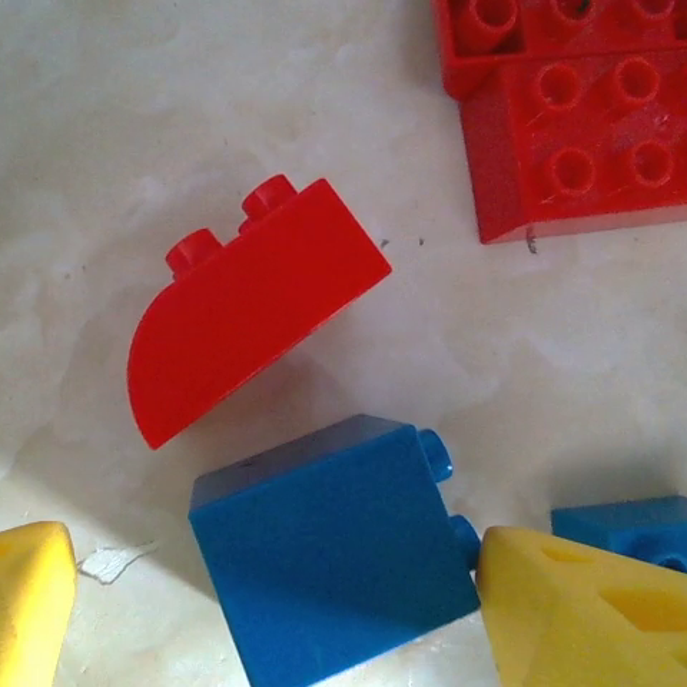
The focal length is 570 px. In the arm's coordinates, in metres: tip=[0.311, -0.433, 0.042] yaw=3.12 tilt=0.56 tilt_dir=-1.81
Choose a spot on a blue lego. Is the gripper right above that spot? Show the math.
Blue lego: at (324, 550)
Going straight down, the gripper lands at: (275, 553)
Error right in the image: about 0.006 m
Error up in the image: about 0.003 m
Image right, in the arm's axes = (cos(yaw), sin(yaw)) = (cos(3.12), sin(3.12)) = (-1.000, 0.022)
Image up, in the arm's axes = (-sin(yaw), cos(yaw)) = (-0.022, -1.000)
Move = error right * image right + error up * image up = 0.006 * (-1.000, 0.022) + 0.003 * (-0.022, -1.000) = (-0.006, -0.003) m
Target = tip + move = (0.311, -0.433) + (-0.006, -0.003) = (0.305, -0.436) m
Distance to move = sqrt((-0.006)^2 + (-0.003)^2) = 0.007 m
Lined up (within 0.02 m)? 0.007 < 0.02, so yes
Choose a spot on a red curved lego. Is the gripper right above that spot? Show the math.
Red curved lego: at (245, 307)
Going straight down, the gripper lands at: (275, 553)
Error right in the image: about -0.007 m
Error up in the image: about 0.040 m
Image right, in the arm's axes = (cos(yaw), sin(yaw)) = (cos(3.12), sin(3.12)) = (-1.000, 0.022)
Image up, in the arm's axes = (-sin(yaw), cos(yaw)) = (-0.022, -1.000)
Move = error right * image right + error up * image up = -0.007 * (-1.000, 0.022) + 0.040 * (-0.022, -1.000) = (0.006, -0.040) m
Target = tip + move = (0.311, -0.433) + (0.006, -0.040) = (0.317, -0.473) m
Distance to move = sqrt(0.006^2 + (-0.040)^2) = 0.040 m
Lined up (within 0.02 m)? 0.040 >= 0.02, so no
